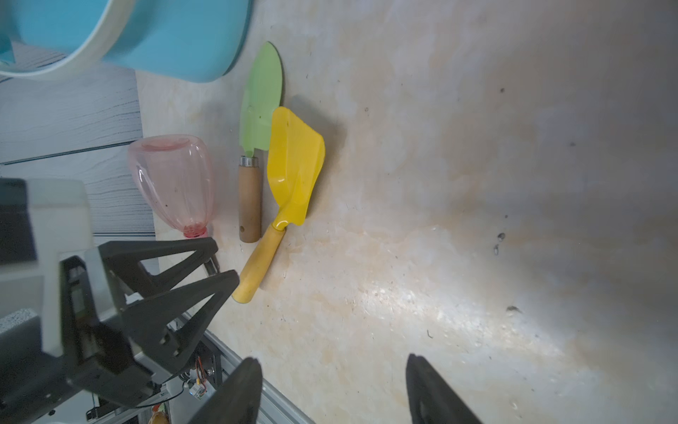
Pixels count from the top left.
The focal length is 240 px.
Prompt: If the gripper's lateral error is its position minus the green trowel's, with leftward positive in the camera view, is that error negative or positive?
A) negative
B) positive
Response: A

Prompt: When laying out callouts, which side of the green trowel, left or right, is farther from the gripper?
A) right
B) left
Response: B

